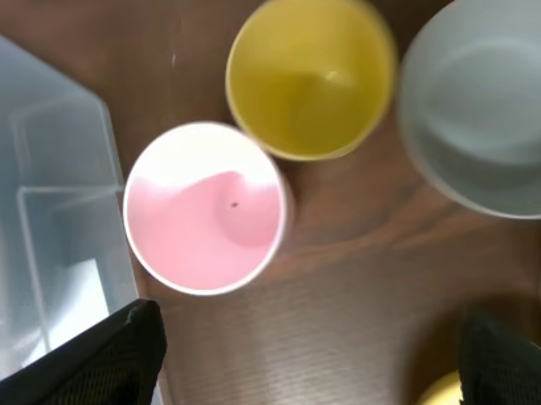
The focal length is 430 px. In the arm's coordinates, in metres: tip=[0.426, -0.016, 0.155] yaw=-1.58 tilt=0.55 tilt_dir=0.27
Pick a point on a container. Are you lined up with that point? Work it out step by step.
Container: at (12, 125)
Going straight down, the gripper lands at: (350, 266)
Gap right in the image ≈ -0.150 m
Gap up in the image ≈ 0.069 m
Image right, in the arm's axes = (cos(yaw), sin(yaw)) = (cos(-1.58), sin(-1.58)) = (-0.009, -1.000)
Image up, in the arm's axes = (-sin(yaw), cos(yaw)) = (1.000, -0.009)
Move = gap right * image right + gap up * image up = -0.150 * (-0.009, -1.000) + 0.069 * (1.000, -0.009) = (0.070, 0.149) m
New position = tip + move = (0.426, -0.016) + (0.070, 0.149) = (0.496, 0.133) m
Distance to move = sqrt(0.070^2 + 0.149^2) = 0.165 m
Lined up (within 0.02 m)? 0.165 >= 0.02, so no
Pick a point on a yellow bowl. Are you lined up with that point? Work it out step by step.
Yellow bowl: at (312, 58)
Going straight down, the gripper lands at: (350, 266)
Gap right in the image ≈ -0.019 m
Gap up in the image ≈ 0.119 m
Image right, in the arm's axes = (cos(yaw), sin(yaw)) = (cos(-1.58), sin(-1.58)) = (-0.009, -1.000)
Image up, in the arm's axes = (-sin(yaw), cos(yaw)) = (1.000, -0.009)
Move = gap right * image right + gap up * image up = -0.019 * (-0.009, -1.000) + 0.119 * (1.000, -0.009) = (0.119, 0.018) m
New position = tip + move = (0.426, -0.016) + (0.119, 0.018) = (0.545, 0.002) m
Distance to move = sqrt(0.119^2 + 0.018^2) = 0.120 m
Lined up (within 0.02 m)? 0.120 >= 0.02, so no
